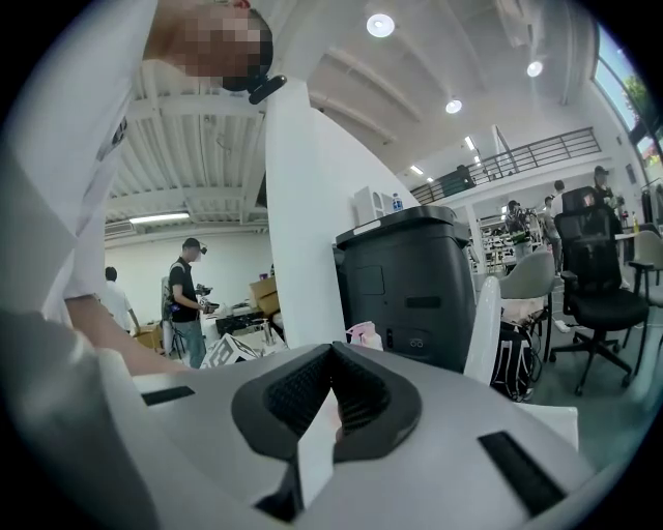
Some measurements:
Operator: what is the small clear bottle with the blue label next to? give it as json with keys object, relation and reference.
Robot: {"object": "clear bottle with blue label", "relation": "next to", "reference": "white box-like organizer"}
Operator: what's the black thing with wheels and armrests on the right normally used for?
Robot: it's an office chair, used for sitting at a desk and rolling around.
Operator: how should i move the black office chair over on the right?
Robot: hold the backrest and roll it gently
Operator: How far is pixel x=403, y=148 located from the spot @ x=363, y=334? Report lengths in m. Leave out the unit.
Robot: 6.5
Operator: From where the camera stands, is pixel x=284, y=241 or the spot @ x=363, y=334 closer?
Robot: spot @ x=363, y=334
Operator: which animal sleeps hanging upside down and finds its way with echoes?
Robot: a bat
